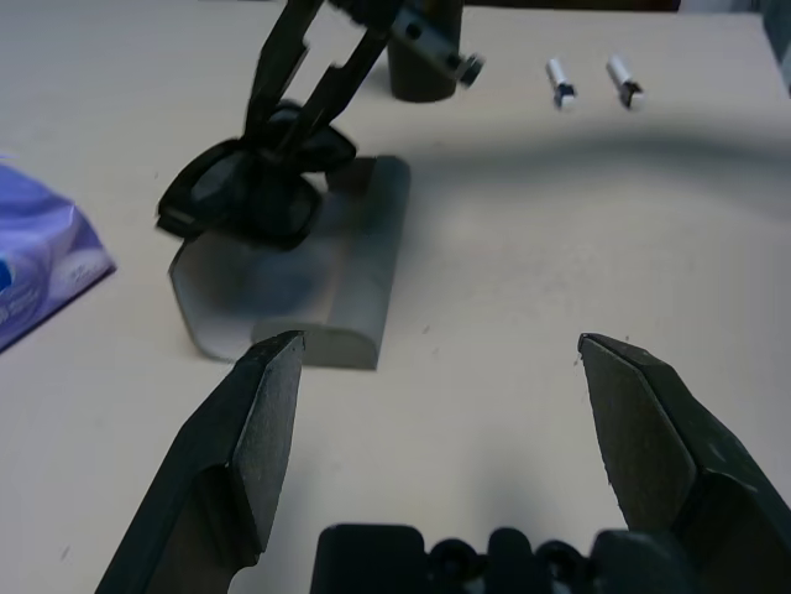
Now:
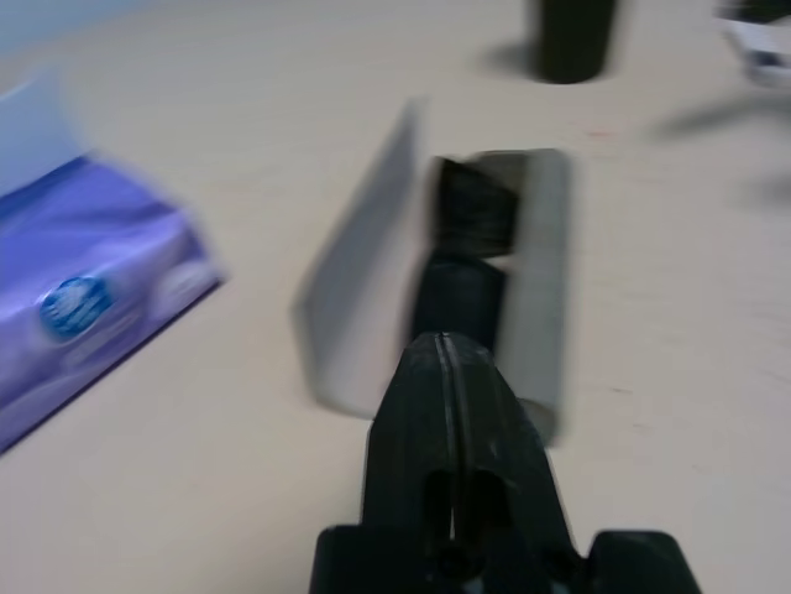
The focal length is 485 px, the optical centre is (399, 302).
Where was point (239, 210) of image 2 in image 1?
[131, 209]
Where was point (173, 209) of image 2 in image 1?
[68, 202]
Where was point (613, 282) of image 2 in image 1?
[433, 255]
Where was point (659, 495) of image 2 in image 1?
[443, 391]
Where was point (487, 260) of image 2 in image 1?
[335, 237]
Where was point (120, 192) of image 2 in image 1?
[17, 188]
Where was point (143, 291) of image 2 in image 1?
[42, 273]
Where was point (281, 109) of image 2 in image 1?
[171, 119]
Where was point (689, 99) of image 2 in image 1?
[511, 118]
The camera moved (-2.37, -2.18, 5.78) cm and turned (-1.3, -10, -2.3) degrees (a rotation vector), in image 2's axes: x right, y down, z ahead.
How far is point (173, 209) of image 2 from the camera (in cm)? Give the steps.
Same point in image 1: (68, 202)
Lens distortion: too large to triangulate
Depth ≈ 20.9 cm
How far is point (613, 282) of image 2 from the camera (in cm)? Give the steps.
Same point in image 1: (433, 255)
Lens distortion: small
Without the rotation = (433, 255) rotated by (1.3, 10, 2.3) degrees = (522, 246)
Disparity in x = 522 − 613 = -91 px
Pixels from centre = 522 − 399 = 123 px
Depth = (focal length × move right − pixels from centre × move ahead) ÷ disparity = (485 × (-2.37) − 123 × 5.78) ÷ (-91) = (-1149.45 − 710.94) ÷ (-91) = -1860.39 ÷ (-91) = 20.4 cm
